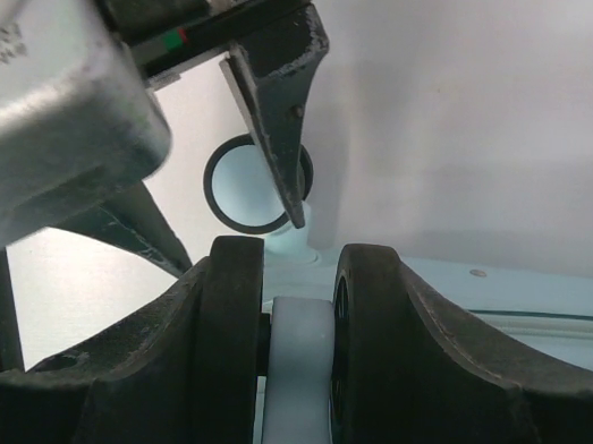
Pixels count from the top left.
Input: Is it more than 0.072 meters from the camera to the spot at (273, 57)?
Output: Yes
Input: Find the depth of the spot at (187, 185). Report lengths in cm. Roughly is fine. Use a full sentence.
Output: The camera is separated from the spot at (187, 185) by 31 centimeters.
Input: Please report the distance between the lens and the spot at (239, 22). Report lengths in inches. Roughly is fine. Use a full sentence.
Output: The spot at (239, 22) appears at a camera distance of 5 inches.
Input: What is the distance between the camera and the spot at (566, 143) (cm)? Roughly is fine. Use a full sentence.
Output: Along the camera's viewing axis, the spot at (566, 143) is 31 centimeters out.
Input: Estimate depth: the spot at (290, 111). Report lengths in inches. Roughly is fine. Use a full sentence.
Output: The spot at (290, 111) has a depth from the camera of 6 inches.
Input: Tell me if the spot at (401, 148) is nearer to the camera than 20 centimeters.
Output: No
